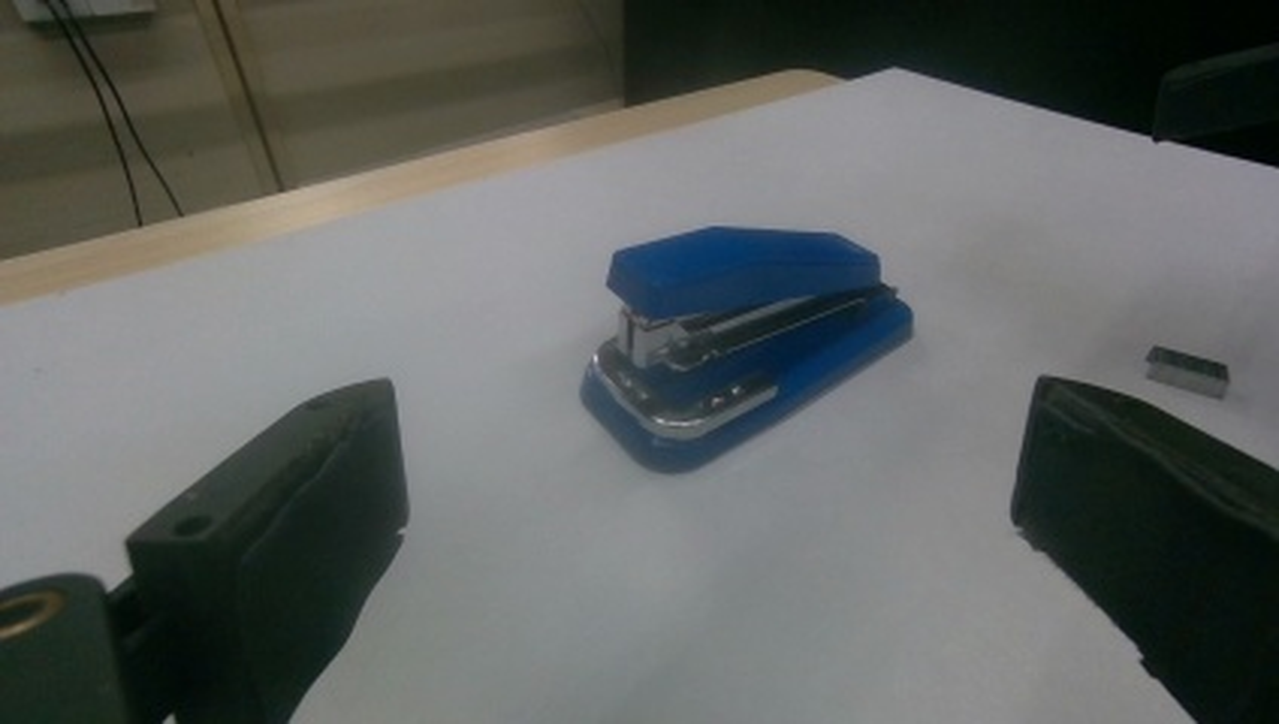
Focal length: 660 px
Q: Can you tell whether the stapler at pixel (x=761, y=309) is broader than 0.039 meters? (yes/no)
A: yes
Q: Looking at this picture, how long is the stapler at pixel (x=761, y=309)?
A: 0.116 meters
